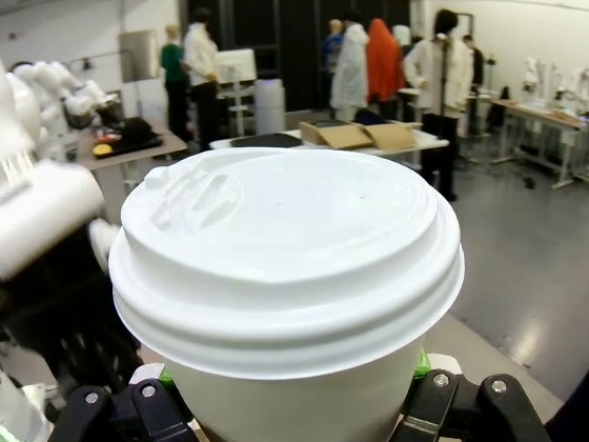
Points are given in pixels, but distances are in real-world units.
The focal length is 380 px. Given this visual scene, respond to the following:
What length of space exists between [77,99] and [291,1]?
5.629 metres

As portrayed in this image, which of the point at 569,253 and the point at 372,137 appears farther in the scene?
the point at 569,253

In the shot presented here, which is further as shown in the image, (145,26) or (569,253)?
(145,26)

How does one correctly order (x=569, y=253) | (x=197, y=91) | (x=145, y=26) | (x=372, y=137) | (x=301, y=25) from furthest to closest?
1. (x=301, y=25)
2. (x=145, y=26)
3. (x=197, y=91)
4. (x=569, y=253)
5. (x=372, y=137)

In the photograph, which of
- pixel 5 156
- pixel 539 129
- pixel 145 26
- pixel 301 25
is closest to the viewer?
pixel 5 156

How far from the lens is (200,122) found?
14.357 ft

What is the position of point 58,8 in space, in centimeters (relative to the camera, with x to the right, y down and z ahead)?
(-364.1, -334.9, 451.5)

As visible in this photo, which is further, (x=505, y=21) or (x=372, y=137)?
(x=505, y=21)

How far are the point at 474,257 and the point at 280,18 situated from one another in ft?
18.306

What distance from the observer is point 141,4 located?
5.130 m

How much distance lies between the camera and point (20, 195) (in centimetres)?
14.7

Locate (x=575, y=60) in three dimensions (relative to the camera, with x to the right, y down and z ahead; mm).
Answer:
(4474, -2560, 4515)

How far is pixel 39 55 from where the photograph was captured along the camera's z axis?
4654 mm

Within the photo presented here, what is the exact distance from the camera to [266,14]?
611.1 cm

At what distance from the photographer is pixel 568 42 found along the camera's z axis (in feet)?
14.884

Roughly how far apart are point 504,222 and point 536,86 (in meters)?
2.379

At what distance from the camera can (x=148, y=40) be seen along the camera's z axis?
5427 mm

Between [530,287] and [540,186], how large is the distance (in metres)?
2.170

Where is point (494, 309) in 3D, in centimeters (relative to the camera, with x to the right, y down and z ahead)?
(119.1, 51.8, 202.1)

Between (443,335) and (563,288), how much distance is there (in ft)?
3.726

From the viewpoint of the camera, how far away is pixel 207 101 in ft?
13.880

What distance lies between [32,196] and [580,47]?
6.862 metres

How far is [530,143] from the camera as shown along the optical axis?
4.677 metres
